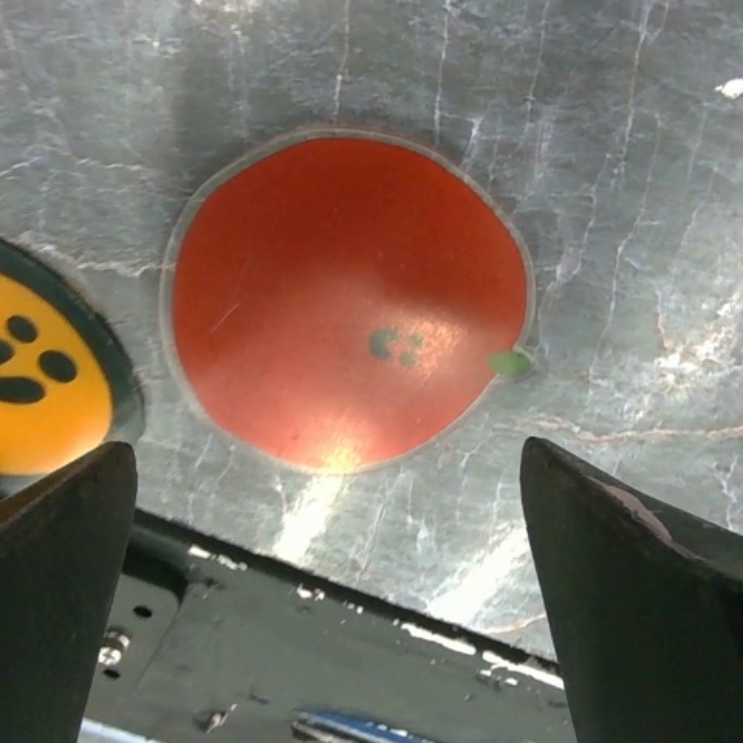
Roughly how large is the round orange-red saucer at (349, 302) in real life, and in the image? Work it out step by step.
Real size ≈ 8.0 cm
Edge pixels: (234, 162), (443, 429)
Apparent size = √((443 - 234)² + (429 - 162)²) = 339 px
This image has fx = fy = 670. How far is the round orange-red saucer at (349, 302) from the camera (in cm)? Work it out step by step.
Depth = focal length · real size / apparent size = 670 · 8.0 / 339 = 15.8 cm
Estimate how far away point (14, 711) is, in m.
0.093
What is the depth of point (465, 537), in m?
0.189
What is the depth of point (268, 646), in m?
0.224
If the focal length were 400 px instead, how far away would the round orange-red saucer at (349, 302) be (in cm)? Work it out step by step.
Depth = focal length · real size / apparent size = 400 · 8.0 / 339 = 9.4 cm
